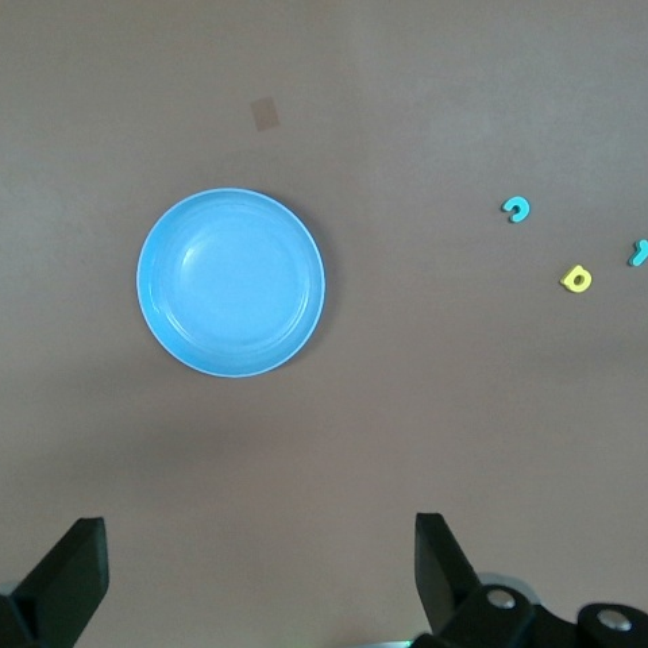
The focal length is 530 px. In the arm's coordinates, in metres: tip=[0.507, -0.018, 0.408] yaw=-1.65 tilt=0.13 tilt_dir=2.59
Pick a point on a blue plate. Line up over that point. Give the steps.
Blue plate: at (231, 280)
Where the gripper would land: (309, 311)
Offset right in the image ≈ -0.085 m
Offset up in the image ≈ 0.033 m
Image right, in the arm's axes = (cos(yaw), sin(yaw)) = (cos(-1.65), sin(-1.65)) = (-0.079, -0.997)
Image up, in the arm's axes = (-sin(yaw), cos(yaw)) = (0.997, -0.079)
Move = offset right * image right + offset up * image up = -0.085 * (-0.079, -0.997) + 0.033 * (0.997, -0.079) = (0.040, 0.082) m
New position = tip + move = (0.507, -0.018) + (0.040, 0.082) = (0.547, 0.064) m
Distance to move = sqrt(0.040^2 + 0.082^2) = 0.091 m
Lined up before the move (within 0.02 m)? 0.091 >= 0.02, so no
